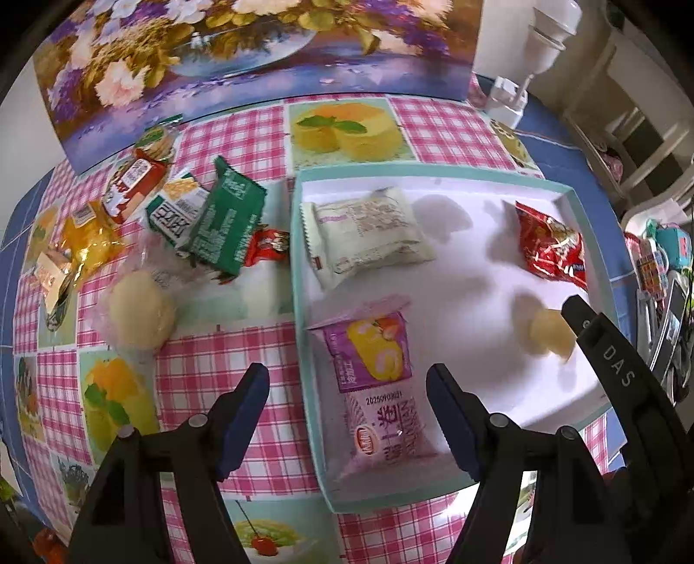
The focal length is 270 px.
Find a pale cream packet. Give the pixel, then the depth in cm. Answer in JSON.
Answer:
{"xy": [369, 234], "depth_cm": 17.5}

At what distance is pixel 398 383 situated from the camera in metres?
0.137

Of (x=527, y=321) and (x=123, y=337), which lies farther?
(x=527, y=321)

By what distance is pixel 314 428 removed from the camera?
0.138 meters

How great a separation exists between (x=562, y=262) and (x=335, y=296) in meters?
0.188

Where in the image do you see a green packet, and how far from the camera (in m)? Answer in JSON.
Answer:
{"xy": [226, 221], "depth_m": 0.164}

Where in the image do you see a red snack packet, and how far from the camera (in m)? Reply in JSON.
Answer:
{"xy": [551, 247], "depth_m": 0.161}

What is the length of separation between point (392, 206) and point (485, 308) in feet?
0.346

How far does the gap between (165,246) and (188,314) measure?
0.228 feet

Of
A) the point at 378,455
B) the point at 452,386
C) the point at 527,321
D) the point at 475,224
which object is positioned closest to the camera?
the point at 452,386

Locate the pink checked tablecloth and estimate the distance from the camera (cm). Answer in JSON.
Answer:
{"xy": [243, 143], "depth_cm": 22.4}

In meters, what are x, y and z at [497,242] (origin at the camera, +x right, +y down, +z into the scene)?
(0.133, -0.049, 0.202)

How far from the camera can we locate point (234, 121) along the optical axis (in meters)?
0.235

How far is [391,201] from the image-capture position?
0.625ft

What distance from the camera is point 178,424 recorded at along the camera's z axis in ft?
0.509

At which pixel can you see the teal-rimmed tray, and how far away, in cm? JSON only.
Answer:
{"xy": [299, 304], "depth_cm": 15.6}

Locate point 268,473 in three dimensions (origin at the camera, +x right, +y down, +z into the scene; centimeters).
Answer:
(-5.4, 12.2, 15.1)

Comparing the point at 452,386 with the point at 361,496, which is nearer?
the point at 452,386

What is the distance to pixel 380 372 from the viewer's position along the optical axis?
13.7 centimetres

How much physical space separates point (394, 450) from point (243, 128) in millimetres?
319

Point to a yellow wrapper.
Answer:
(87, 243)

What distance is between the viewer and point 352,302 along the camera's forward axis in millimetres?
183

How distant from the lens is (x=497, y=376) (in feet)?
0.563
